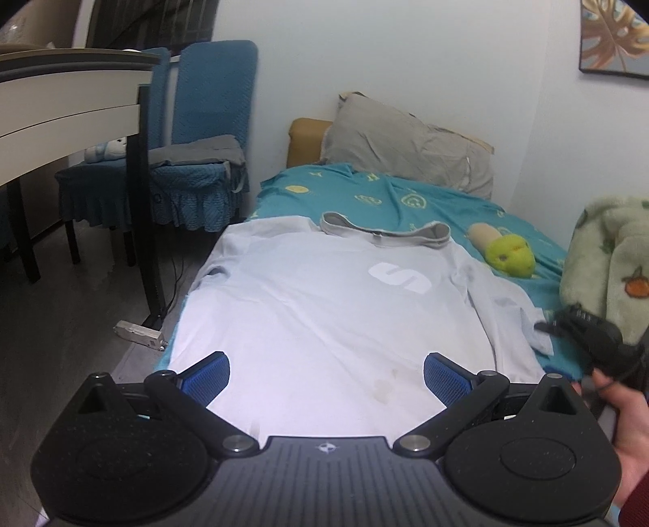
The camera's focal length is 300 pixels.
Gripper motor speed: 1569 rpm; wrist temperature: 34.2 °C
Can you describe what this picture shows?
A gripper faces a bed with a white long-sleeved top laid on it, with a pillow and a plush toy behind it, blue-covered chairs and a table to the left, and a hand holding a black device on the right.
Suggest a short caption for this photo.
White shirt laid out on a bed
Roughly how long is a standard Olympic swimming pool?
An Olympic swimming pool is 50 metres long.
Does the teal bedsheet near (x=523, y=227) lie farther from the camera than the spot at (x=359, y=329)?
yes
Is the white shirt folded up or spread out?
Spread out
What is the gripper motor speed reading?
1569 rpm
